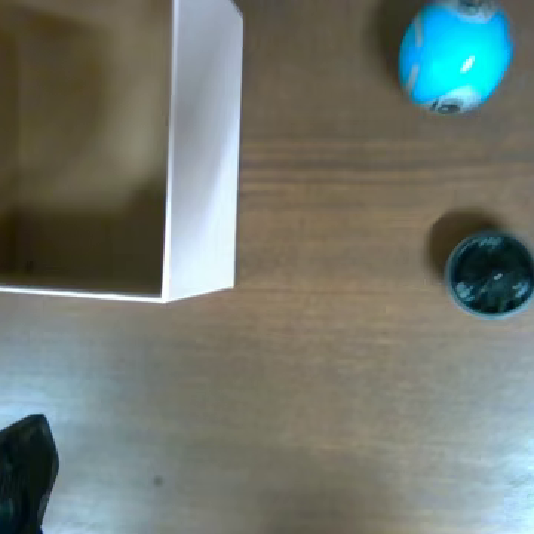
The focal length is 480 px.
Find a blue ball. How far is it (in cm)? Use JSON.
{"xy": [457, 49], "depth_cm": 24.8}
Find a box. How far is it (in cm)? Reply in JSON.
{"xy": [61, 101], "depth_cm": 36.7}
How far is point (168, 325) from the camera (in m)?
0.355
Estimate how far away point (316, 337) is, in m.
0.330
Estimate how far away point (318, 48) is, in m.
0.321
